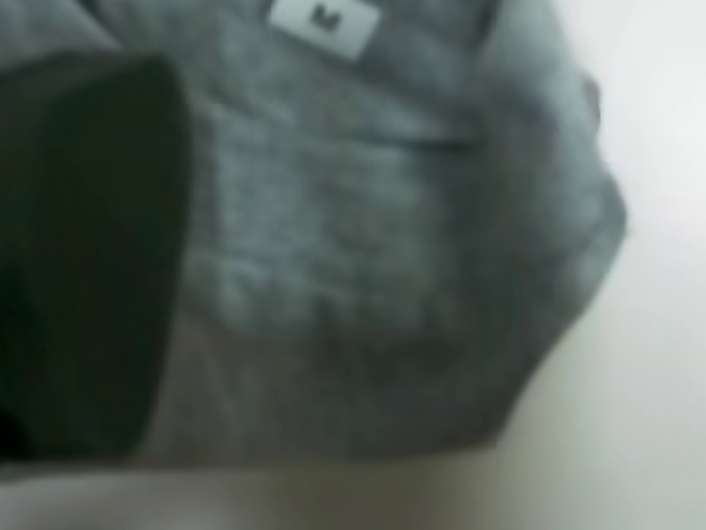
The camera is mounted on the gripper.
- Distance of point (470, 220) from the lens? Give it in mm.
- 145 millimeters
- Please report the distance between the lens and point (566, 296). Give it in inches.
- 6.3 inches
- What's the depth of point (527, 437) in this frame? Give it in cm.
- 16.8 centimeters
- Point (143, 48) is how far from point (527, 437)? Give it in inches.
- 3.6 inches
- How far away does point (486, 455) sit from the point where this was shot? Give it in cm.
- 16.8 centimeters
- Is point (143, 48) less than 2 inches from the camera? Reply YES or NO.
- NO
